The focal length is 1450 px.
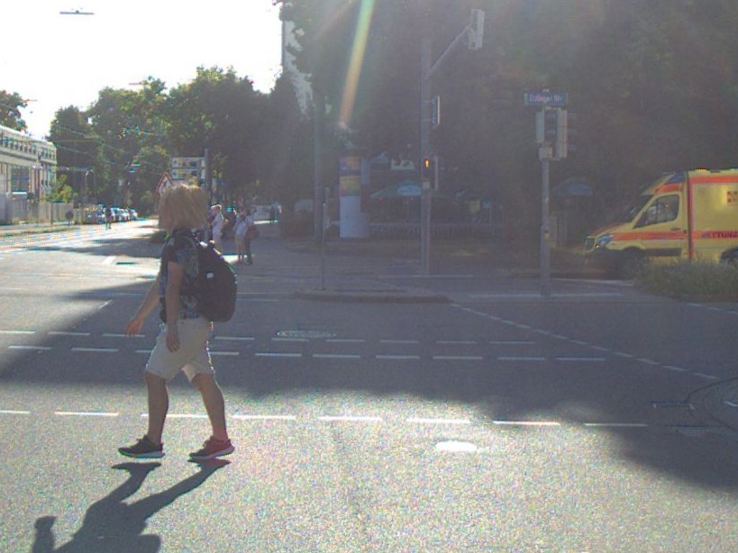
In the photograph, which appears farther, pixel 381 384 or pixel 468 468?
pixel 381 384

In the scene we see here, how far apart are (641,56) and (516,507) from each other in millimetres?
35137

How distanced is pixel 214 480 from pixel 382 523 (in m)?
1.54

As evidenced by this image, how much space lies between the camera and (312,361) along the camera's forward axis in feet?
51.9

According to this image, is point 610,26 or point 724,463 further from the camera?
point 610,26

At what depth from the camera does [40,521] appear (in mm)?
7451

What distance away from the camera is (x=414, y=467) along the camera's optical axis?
9475 mm

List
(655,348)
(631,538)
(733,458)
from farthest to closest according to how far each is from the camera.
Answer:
1. (655,348)
2. (733,458)
3. (631,538)

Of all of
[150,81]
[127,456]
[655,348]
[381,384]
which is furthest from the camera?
[150,81]

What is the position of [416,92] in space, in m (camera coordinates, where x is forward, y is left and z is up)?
(45.41, -1.50, 5.50)

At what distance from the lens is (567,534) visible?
7.55 meters

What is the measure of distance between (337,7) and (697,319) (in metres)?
31.3

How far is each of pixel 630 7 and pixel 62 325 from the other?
26.3m

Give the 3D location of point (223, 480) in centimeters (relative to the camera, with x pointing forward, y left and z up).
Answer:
(879, 88, -117)

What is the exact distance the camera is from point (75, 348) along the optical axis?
16.5m

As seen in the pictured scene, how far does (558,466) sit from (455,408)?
275 cm

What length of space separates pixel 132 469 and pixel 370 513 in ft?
6.07

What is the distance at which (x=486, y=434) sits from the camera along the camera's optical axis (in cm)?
1084

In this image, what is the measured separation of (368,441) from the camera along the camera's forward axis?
33.8 ft

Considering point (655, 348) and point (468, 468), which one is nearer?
point (468, 468)

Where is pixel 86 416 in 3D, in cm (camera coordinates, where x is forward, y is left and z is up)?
(1127, 220, -104)

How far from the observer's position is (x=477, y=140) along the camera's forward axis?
1854 inches

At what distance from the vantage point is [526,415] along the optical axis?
1200cm
